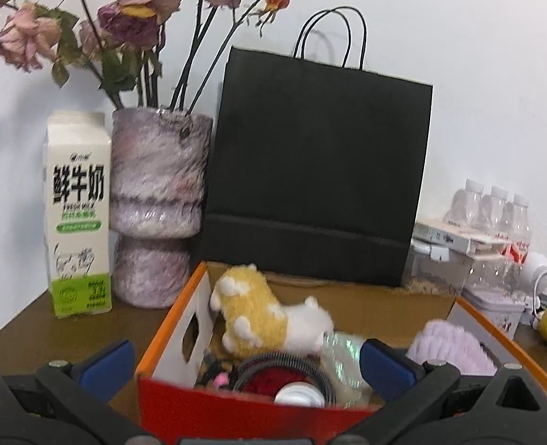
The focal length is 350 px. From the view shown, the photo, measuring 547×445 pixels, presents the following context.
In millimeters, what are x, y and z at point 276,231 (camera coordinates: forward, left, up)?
(402, -3, -11)

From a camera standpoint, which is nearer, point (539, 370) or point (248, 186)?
point (539, 370)

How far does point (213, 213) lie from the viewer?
395mm

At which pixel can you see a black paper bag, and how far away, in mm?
(315,175), 398 mm

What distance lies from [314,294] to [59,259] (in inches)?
11.34

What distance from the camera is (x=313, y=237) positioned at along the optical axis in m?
0.407

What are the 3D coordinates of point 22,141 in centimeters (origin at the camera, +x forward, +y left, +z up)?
(45.2, 39.8, 14.0)

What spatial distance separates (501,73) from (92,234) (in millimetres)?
690

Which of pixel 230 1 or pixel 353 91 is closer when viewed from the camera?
pixel 230 1

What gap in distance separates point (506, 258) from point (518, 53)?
0.388 metres

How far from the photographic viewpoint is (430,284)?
443mm

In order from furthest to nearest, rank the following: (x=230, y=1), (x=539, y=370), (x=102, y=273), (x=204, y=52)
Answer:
(x=204, y=52), (x=102, y=273), (x=230, y=1), (x=539, y=370)

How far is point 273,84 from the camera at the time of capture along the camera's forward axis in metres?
0.380

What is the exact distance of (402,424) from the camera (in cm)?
6.3

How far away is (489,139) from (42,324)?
0.709m

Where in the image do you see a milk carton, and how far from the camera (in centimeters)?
[78, 213], 33.3 centimeters

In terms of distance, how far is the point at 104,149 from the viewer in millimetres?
339

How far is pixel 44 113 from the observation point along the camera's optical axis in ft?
1.475

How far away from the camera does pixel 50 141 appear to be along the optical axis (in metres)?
0.301
